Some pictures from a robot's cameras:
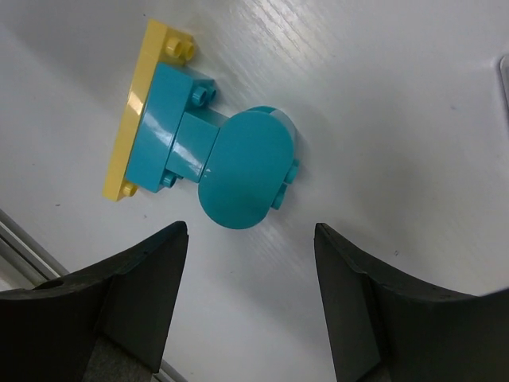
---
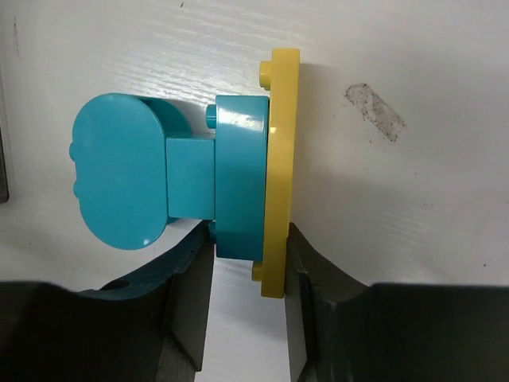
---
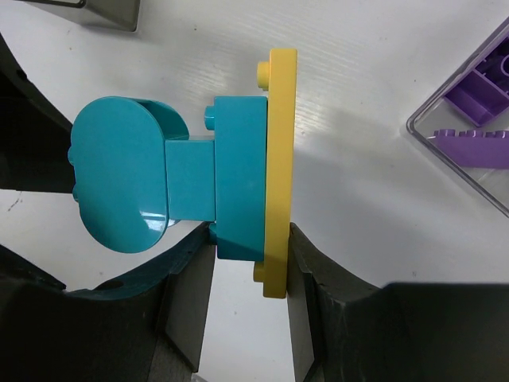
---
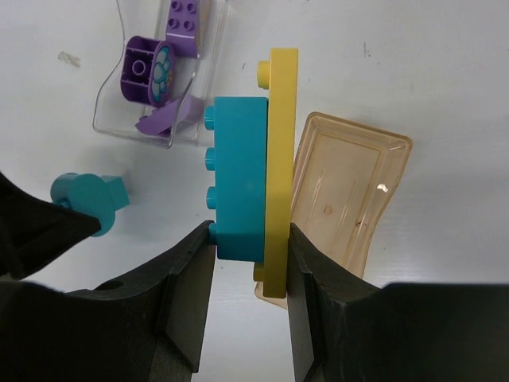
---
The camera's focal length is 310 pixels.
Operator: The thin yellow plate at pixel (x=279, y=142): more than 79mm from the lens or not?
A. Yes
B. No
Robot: A
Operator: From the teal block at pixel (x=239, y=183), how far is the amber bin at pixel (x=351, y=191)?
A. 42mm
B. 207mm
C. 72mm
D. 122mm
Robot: B
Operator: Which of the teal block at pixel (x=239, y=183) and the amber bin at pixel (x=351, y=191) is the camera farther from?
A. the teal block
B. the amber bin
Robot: B
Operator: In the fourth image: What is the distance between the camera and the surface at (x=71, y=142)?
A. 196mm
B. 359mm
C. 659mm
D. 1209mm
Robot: B
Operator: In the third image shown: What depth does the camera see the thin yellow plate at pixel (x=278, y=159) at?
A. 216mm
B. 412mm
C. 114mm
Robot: C
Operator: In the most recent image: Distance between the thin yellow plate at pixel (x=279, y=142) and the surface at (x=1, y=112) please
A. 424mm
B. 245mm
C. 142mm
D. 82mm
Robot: A
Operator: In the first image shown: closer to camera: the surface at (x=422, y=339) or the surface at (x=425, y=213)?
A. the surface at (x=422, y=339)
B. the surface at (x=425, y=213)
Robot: A
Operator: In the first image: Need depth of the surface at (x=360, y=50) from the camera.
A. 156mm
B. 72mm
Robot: A
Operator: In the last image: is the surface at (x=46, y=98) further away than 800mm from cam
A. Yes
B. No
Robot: B
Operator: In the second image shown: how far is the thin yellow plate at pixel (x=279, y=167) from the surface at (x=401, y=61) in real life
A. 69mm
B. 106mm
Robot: A
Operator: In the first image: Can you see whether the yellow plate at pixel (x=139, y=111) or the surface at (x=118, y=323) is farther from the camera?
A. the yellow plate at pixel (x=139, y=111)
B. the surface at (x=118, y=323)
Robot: A
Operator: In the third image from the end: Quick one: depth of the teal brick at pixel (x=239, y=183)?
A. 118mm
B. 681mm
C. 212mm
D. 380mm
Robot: A
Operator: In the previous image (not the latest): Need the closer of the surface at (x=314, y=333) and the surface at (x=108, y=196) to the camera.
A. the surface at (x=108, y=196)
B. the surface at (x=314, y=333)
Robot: B
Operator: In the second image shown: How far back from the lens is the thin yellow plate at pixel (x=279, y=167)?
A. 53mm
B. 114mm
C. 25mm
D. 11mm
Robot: B
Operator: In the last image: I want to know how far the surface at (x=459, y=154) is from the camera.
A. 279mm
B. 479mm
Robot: A
